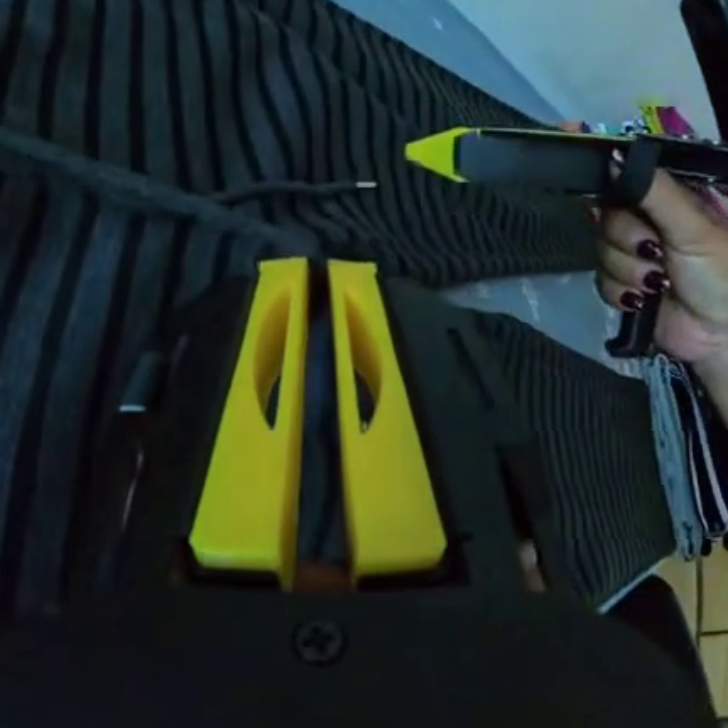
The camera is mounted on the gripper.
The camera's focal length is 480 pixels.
When point (227, 36) and point (81, 436) are compared by camera distance, the farther is point (227, 36).
When point (159, 39) and point (504, 112) are compared by camera distance, the farther is point (504, 112).
When point (66, 130) and point (428, 119) are compared by camera distance, the farther is point (428, 119).
From the viewpoint of this photo, point (237, 146) is 31.6 centimeters away.
